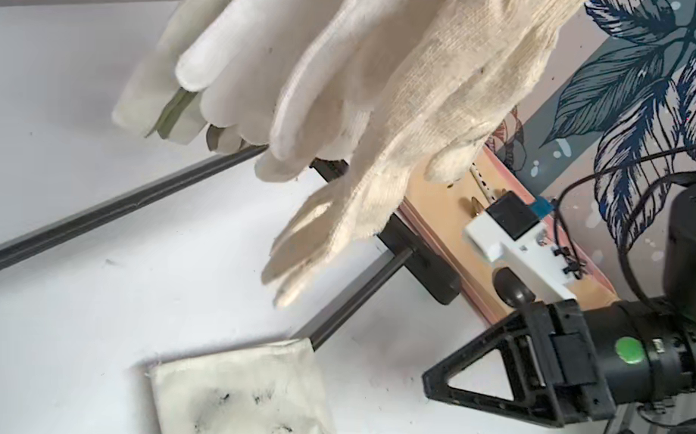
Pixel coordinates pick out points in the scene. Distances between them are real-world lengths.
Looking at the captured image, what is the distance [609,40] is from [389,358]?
0.504 m

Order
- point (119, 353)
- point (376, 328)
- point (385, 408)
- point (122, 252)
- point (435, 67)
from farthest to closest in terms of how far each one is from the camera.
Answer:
1. point (376, 328)
2. point (385, 408)
3. point (122, 252)
4. point (119, 353)
5. point (435, 67)

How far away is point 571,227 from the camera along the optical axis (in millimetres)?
810

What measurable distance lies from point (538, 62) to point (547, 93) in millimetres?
599

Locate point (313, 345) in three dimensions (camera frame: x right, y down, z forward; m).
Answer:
(-0.032, 0.102, 0.446)

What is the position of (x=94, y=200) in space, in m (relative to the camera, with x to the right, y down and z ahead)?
(-0.222, -0.013, 0.421)

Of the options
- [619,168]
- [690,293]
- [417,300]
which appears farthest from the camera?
[619,168]

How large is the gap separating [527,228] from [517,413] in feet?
0.403

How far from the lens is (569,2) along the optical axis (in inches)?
8.04

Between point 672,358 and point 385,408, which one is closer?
point 672,358

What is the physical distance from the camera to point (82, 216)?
40.8cm

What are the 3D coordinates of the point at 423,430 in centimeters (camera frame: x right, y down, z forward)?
(6.2, 17.4, 47.3)

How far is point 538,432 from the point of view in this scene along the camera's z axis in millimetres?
549

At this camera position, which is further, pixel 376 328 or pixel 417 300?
pixel 417 300

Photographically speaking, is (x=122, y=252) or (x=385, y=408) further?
(x=385, y=408)

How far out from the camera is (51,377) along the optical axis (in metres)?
0.331

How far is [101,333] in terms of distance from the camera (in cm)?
36.4

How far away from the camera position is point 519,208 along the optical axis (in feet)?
1.312

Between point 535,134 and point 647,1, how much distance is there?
0.209m

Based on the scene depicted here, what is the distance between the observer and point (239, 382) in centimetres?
37.9

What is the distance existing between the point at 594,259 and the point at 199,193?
0.599 m

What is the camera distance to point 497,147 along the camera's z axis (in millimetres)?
838

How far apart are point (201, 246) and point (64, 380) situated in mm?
158
